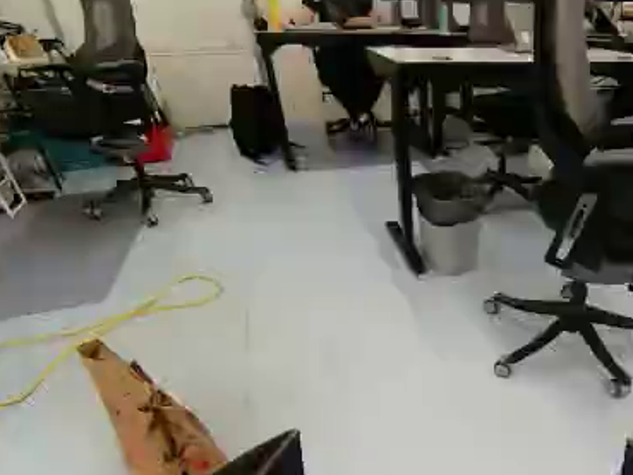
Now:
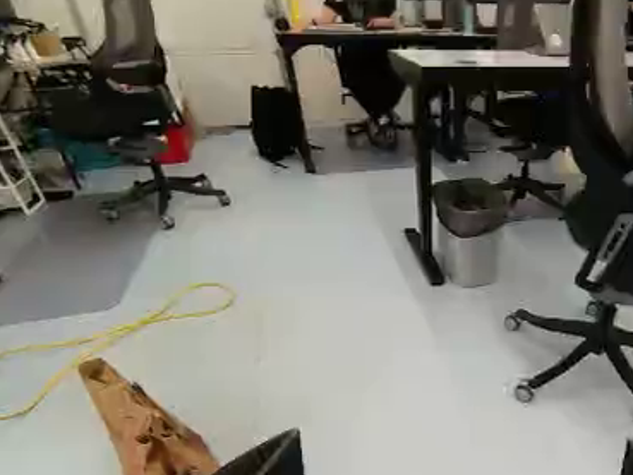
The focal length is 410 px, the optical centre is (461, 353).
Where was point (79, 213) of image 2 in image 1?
[62, 212]
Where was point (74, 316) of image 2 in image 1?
[63, 310]
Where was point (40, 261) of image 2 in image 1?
[25, 259]
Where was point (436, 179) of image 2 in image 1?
[416, 172]
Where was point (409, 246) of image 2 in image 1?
[391, 238]
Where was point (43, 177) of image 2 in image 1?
[24, 178]
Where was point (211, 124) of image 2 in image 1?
[192, 123]
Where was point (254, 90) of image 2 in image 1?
[234, 89]
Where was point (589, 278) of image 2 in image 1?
[557, 256]
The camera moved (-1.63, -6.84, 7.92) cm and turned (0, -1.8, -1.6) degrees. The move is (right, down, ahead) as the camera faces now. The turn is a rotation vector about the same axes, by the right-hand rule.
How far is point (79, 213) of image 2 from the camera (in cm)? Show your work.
Match in image 1: (62, 212)
Lens distortion: too large to triangulate
Depth ≈ 241.5 cm
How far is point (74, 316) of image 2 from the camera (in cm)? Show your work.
Match in image 1: (63, 310)
Lens distortion: too large to triangulate
Depth ≈ 162.5 cm
